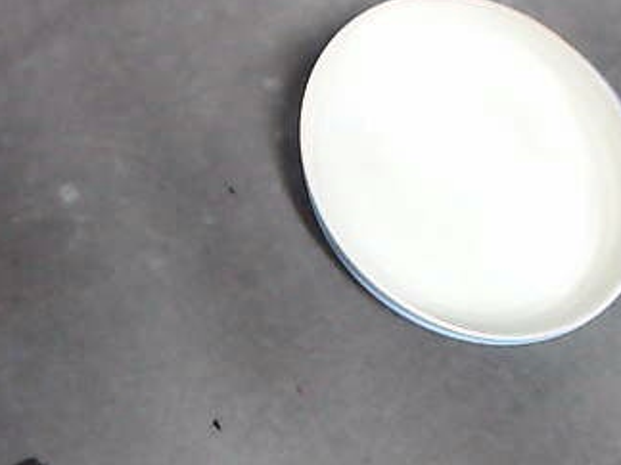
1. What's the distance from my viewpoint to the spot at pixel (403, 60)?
49.2 centimeters
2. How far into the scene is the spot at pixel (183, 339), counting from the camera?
42.4 centimeters
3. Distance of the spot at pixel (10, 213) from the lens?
43.2 centimeters
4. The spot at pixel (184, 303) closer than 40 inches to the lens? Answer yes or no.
yes
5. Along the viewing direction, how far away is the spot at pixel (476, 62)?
50.5 centimeters
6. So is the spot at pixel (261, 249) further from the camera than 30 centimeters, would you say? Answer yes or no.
yes
